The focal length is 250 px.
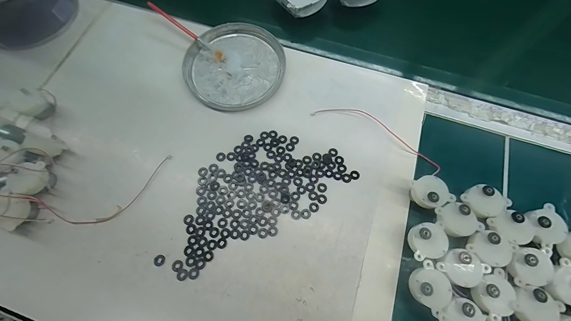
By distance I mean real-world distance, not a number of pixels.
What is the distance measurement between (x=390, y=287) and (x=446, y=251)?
62mm

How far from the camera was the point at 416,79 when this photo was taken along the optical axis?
33.0cm

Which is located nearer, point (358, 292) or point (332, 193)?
point (358, 292)

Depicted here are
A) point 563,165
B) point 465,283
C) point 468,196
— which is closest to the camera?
point 465,283

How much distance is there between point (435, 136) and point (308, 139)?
0.499 feet

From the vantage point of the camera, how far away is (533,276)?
0.222 m

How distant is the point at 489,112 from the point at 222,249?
1.164 feet

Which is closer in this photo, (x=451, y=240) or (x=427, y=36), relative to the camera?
(x=451, y=240)

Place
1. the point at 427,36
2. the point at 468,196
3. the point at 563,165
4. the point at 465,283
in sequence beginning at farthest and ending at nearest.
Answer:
1. the point at 427,36
2. the point at 563,165
3. the point at 468,196
4. the point at 465,283

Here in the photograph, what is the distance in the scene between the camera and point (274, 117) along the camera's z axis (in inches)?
12.03

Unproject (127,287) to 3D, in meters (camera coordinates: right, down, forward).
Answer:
(-0.152, 0.122, 0.239)

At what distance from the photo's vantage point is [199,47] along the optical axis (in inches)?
13.26

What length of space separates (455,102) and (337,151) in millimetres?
168

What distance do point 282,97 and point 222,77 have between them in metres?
0.085

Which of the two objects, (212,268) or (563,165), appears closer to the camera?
(212,268)

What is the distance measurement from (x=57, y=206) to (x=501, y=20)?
1.211 meters

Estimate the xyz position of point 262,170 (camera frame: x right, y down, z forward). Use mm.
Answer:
(-26, 11, 282)

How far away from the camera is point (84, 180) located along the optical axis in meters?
0.283

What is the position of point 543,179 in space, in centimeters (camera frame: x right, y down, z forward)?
(28.8, 2.1, 27.8)

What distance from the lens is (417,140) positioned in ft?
0.972

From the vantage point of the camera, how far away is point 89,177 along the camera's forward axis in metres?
0.285

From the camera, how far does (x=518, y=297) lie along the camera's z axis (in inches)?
8.54

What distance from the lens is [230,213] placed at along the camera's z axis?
26.5cm
